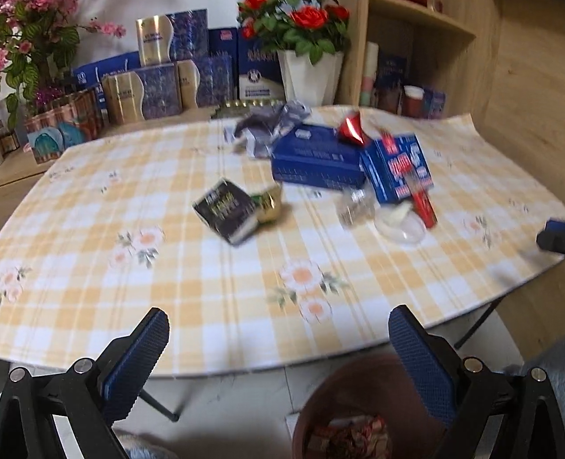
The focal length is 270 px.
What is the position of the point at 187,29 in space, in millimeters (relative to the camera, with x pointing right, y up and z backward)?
(-267, 572, -593)

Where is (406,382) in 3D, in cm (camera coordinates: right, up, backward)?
(19.6, -24.1, -35.0)

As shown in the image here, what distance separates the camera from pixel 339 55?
0.585 m

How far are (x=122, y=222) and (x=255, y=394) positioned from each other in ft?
1.698

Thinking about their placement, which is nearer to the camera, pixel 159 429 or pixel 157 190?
pixel 157 190

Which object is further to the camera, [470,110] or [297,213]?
[470,110]

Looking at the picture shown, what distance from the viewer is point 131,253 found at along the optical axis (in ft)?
0.845

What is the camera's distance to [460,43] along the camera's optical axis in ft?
1.954

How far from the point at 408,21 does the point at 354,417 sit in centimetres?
122.9

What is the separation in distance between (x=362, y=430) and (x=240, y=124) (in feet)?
1.937

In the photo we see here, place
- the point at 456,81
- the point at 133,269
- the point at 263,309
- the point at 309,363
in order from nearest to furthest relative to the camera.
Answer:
1. the point at 309,363
2. the point at 263,309
3. the point at 133,269
4. the point at 456,81

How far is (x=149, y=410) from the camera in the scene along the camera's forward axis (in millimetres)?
507

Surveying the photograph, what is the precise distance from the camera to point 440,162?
47.0 centimetres

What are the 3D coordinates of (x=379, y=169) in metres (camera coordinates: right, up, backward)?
(0.122, 0.075, -0.322)

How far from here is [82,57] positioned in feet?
2.142

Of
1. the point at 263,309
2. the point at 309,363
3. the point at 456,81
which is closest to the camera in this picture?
the point at 309,363

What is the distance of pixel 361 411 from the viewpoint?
0.443 metres

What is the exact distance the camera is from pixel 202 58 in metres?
0.669

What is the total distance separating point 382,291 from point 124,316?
0.233 meters

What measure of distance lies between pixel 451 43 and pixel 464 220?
760 mm

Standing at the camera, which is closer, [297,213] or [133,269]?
[133,269]

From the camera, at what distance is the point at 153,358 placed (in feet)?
0.288

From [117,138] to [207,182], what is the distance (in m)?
0.347
